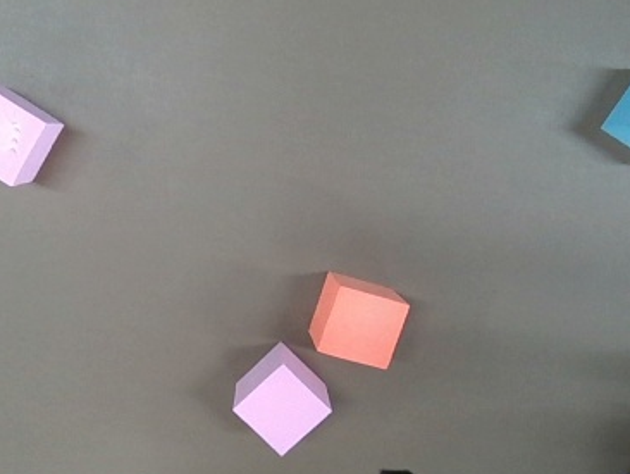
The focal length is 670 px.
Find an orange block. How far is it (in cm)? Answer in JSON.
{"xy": [360, 316], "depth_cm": 55.6}
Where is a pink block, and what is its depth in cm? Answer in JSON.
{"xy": [4, 135], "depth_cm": 53.7}
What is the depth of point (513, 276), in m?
0.61
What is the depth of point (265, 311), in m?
0.62
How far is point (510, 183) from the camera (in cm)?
59.5
